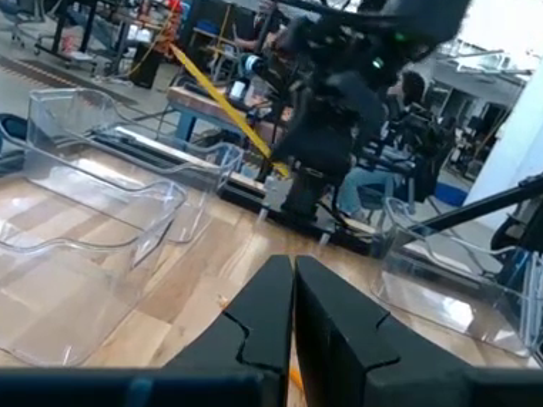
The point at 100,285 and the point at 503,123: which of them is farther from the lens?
point at 503,123
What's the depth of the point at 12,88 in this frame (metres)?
3.62
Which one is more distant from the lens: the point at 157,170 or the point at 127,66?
point at 127,66
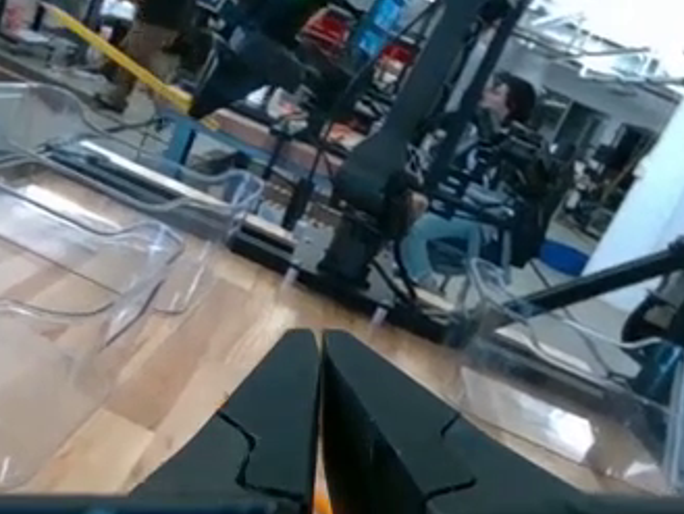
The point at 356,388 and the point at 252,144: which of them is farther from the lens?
point at 252,144
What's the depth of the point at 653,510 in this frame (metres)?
0.04
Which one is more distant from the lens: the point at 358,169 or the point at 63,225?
point at 358,169
